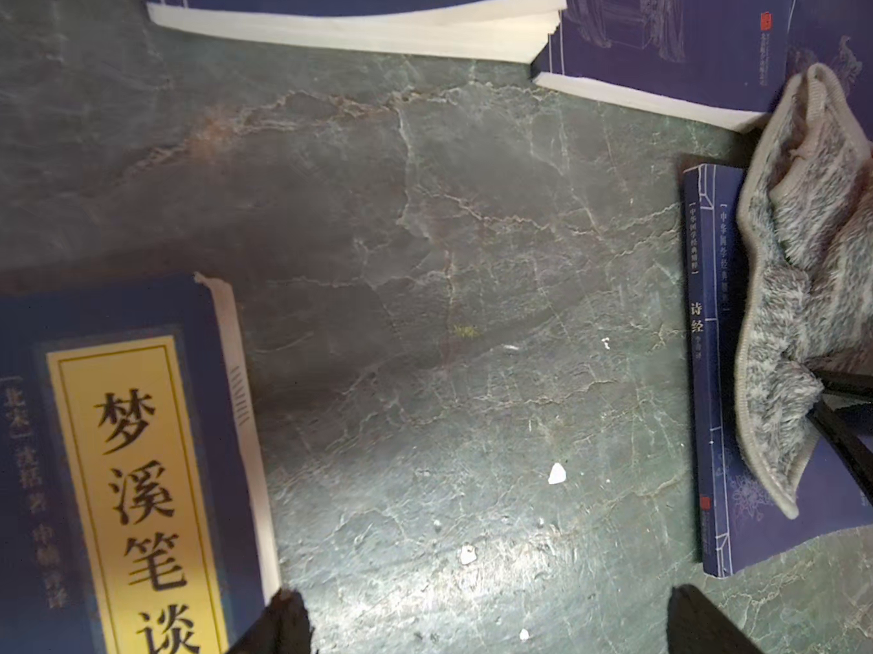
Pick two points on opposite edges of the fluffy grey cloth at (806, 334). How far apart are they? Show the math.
Actual size ≈ 17.2 cm
Endpoints: (764, 485), (863, 133)
Apparent size = sqrt((863 - 764)^2 + (485 - 133)^2) = 366 px
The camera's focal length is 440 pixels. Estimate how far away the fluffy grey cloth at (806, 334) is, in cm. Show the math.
Distance = focal length * actual size / apparent size = 440 * 17.2 / 366 = 20.7 cm
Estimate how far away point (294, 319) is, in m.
0.15
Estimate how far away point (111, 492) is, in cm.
11.3
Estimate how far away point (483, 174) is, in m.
0.17
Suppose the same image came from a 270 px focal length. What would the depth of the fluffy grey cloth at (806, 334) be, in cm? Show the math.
Distance = focal length * actual size / apparent size = 270 * 17.2 / 366 = 12.7 cm
